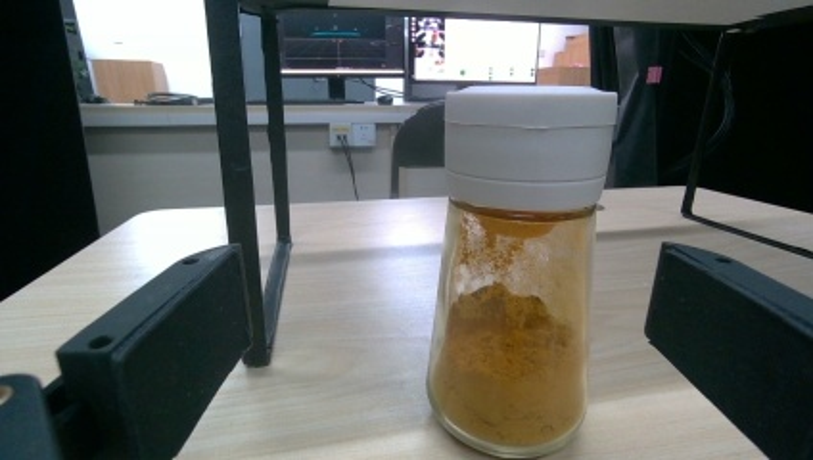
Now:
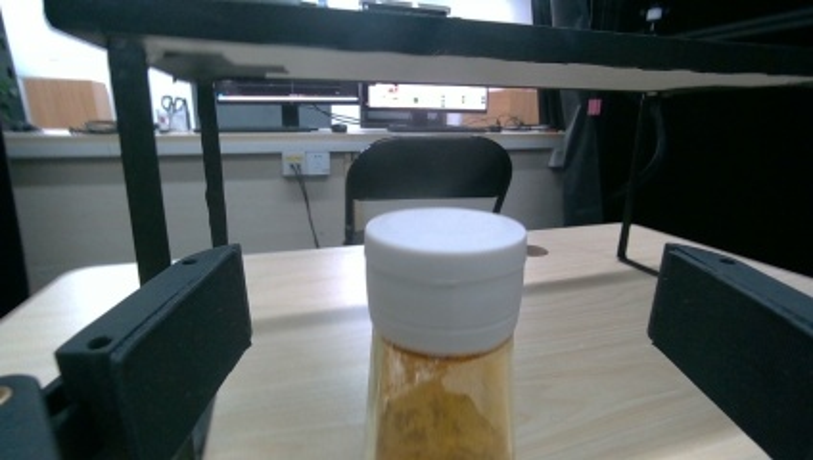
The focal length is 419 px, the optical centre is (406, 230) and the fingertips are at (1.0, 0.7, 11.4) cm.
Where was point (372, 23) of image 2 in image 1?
out of view
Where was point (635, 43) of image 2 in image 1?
out of view
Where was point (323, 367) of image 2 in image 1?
[379, 291]
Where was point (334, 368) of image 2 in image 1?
[390, 293]
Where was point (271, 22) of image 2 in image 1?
out of view
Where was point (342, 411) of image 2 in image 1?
[399, 325]
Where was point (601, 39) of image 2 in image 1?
out of view
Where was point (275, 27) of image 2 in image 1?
out of view
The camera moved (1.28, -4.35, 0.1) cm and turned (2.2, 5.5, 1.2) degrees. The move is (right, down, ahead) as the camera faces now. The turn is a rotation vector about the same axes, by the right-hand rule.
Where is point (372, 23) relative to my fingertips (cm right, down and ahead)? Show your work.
In image 1: out of view, so can't triangulate
Estimated depth ≈ 19.6 cm
Right of the camera = (x - centre x) × depth / focal length = (372 - 406) × 19.6 / 419 = -1.6 cm
Down from the camera = (y - centre y) × depth / focal length = (23 - 230) × 19.6 / 419 = -9.7 cm
Offset = (right, down, depth) - fingertips = (-1.6, -9.7, 19.6) - (1.0, 0.7, 11.4) = (-2.6, -10.4, 8.2) cm
Is that point where the fingertips would close? no
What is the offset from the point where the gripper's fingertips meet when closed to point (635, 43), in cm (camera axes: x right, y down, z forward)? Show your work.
In image 1: out of view, so can't triangulate
Estimated depth ≈ 23.4 cm
Right of the camera ≈ 13.0 cm
Down from the camera ≈ -10.6 cm
Offset = (right, down, depth) - fingertips = (13.0, -10.6, 23.4) - (1.0, 0.7, 11.4) = (12.0, -11.3, 12.0) cm
Is that point where the fingertips would close? no
